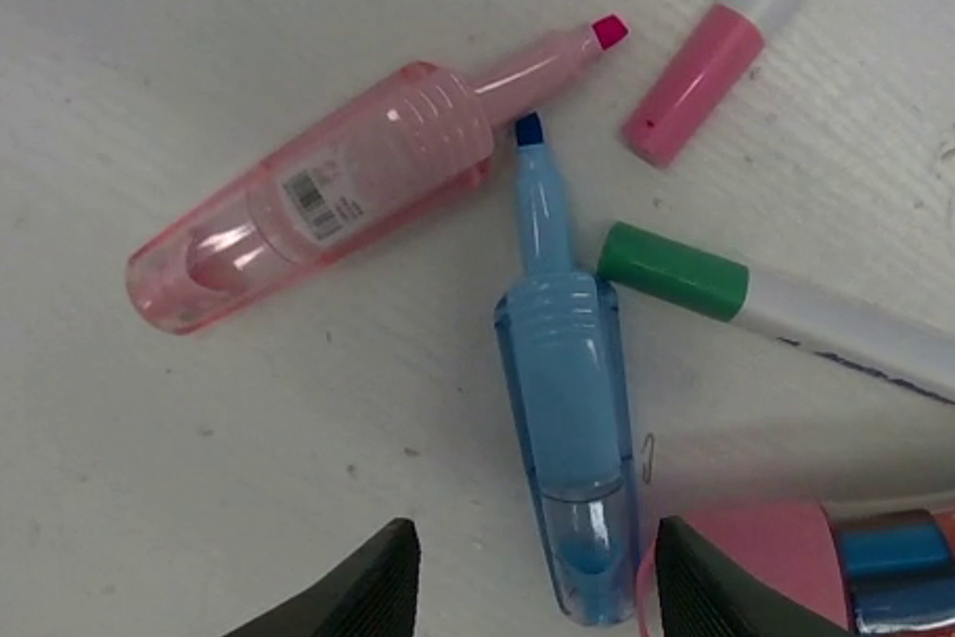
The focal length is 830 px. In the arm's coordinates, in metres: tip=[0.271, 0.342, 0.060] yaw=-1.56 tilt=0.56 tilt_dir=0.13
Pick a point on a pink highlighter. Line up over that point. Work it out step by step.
Pink highlighter: pixel (409, 143)
Spot straight below the gripper: (549, 453)
Gap right in the image ≈ -0.027 m
Gap up in the image ≈ 0.064 m
Image right, in the arm's axes = (cos(yaw), sin(yaw)) = (cos(-1.56), sin(-1.56)) = (0.011, -1.000)
Image up, in the arm's axes = (-sin(yaw), cos(yaw)) = (1.000, 0.011)
Move = gap right * image right + gap up * image up = -0.027 * (0.011, -1.000) + 0.064 * (1.000, 0.011) = (0.064, 0.028) m
Goal = tip + move = (0.271, 0.342) + (0.064, 0.028) = (0.335, 0.370) m
Distance to move = sqrt(0.064^2 + 0.028^2) = 0.070 m
Lined up before moving (within 0.02 m)? 0.070 >= 0.02, so no
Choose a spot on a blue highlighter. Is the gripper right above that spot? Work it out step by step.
Blue highlighter: pixel (558, 321)
Spot straight below the gripper: (549, 453)
Gap right in the image ≈ 0.001 m
Gap up in the image ≈ 0.029 m
Image right, in the arm's axes = (cos(yaw), sin(yaw)) = (cos(-1.56), sin(-1.56)) = (0.011, -1.000)
Image up, in the arm's axes = (-sin(yaw), cos(yaw)) = (1.000, 0.011)
Move = gap right * image right + gap up * image up = 0.001 * (0.011, -1.000) + 0.029 * (1.000, 0.011) = (0.029, -0.001) m
Goal = tip + move = (0.271, 0.342) + (0.029, -0.001) = (0.300, 0.341) m
Distance to move = sqrt(0.029^2 + (-0.001)^2) = 0.029 m
Lined up (within 0.02 m)? 0.029 >= 0.02, so no
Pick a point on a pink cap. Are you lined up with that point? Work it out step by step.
Pink cap: pixel (721, 49)
Spot straight below the gripper: (549, 453)
Gap right in the image ≈ 0.033 m
Gap up in the image ≈ 0.082 m
Image right, in the arm's axes = (cos(yaw), sin(yaw)) = (cos(-1.56), sin(-1.56)) = (0.011, -1.000)
Image up, in the arm's axes = (-sin(yaw), cos(yaw)) = (1.000, 0.011)
Move = gap right * image right + gap up * image up = 0.033 * (0.011, -1.000) + 0.082 * (1.000, 0.011) = (0.082, -0.032) m
Goal = tip + move = (0.271, 0.342) + (0.082, -0.032) = (0.353, 0.310) m
Distance to move = sqrt(0.082^2 + (-0.032)^2) = 0.088 m
Lined up (within 0.02 m)? 0.088 >= 0.02, so no
